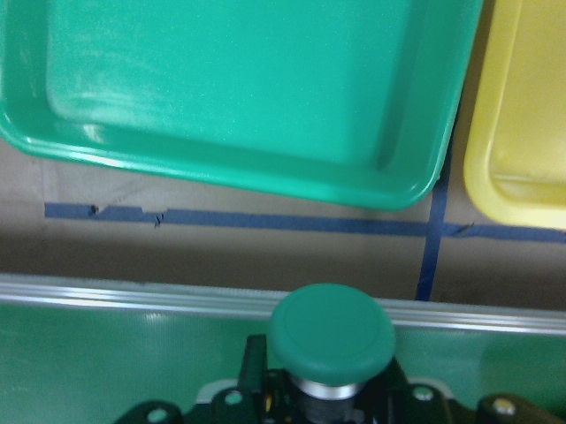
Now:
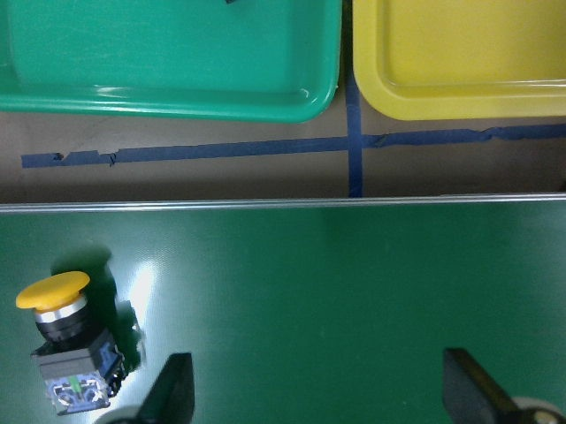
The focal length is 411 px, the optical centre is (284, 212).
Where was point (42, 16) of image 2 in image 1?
[93, 40]
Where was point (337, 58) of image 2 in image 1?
[445, 149]
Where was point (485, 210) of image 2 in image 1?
out of view
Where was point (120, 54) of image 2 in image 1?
[185, 100]
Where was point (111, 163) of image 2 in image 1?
[157, 224]
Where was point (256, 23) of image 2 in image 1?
[351, 88]
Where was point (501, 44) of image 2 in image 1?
out of view
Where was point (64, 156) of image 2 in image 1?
[99, 210]
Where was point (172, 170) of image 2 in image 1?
[228, 237]
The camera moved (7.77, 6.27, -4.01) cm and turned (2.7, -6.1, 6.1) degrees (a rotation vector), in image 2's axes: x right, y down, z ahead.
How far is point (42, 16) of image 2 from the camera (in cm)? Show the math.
In image 1: (93, 40)
Lens distortion: small
Corrected for the turn = (93, 40) rotated by (-2.7, 6.1, -6.1) degrees = (132, 87)
Disparity in x = 132 - 42 = 90 px
Pixels from centre = 132 - 284 = -152 px
Depth = (focal length · move right - pixels from centre · move ahead) / disparity = (411 · 7.77 - (-152) · (-4.01)) / 90 = (3193.47 - 609.52) / 90 = 2583.95 / 90 = 28.7 cm
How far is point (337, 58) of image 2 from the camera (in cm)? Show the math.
In image 1: (445, 149)
Lens distortion: small
Corrected for the turn = (445, 149) rotated by (-2.7, 6.1, -6.1) degrees = (489, 146)
Disparity in x = 489 - 337 = 152 px
Pixels from centre = 489 - 284 = 205 px
Depth = (focal length · move right - pixels from centre · move ahead) / disparity = (411 · 7.77 - 205 · (-4.01)) / 152 = (3193.47 - (-822.05)) / 152 = 4015.52 / 152 = 26.4 cm
